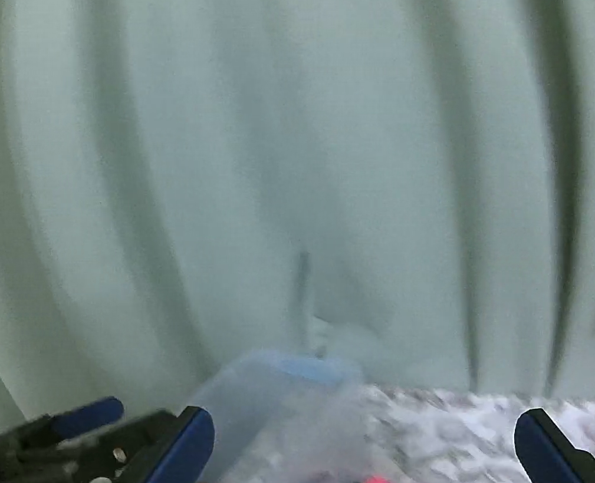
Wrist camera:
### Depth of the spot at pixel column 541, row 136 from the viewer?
Around 286 millimeters.

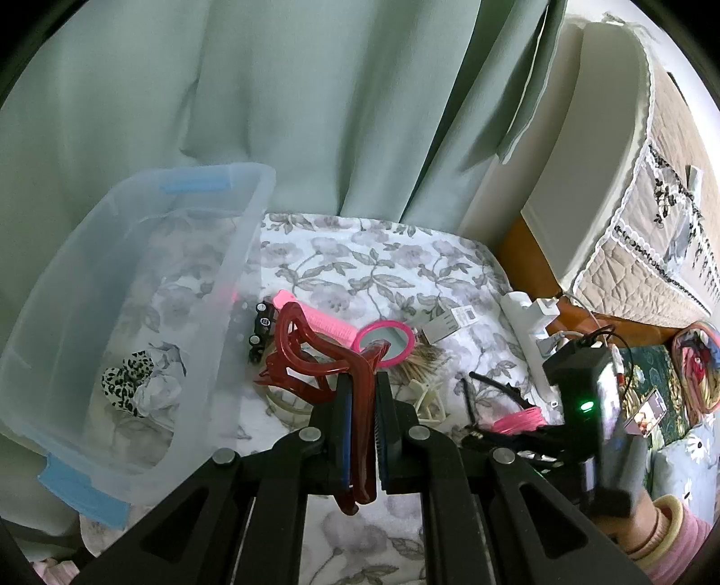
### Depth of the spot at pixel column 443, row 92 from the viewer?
Around 266 millimeters.

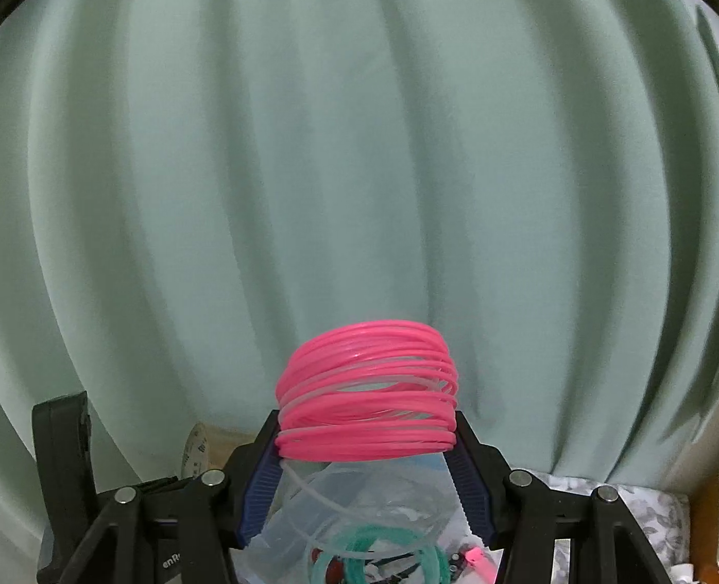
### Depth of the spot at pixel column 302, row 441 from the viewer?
Around 89 millimeters.

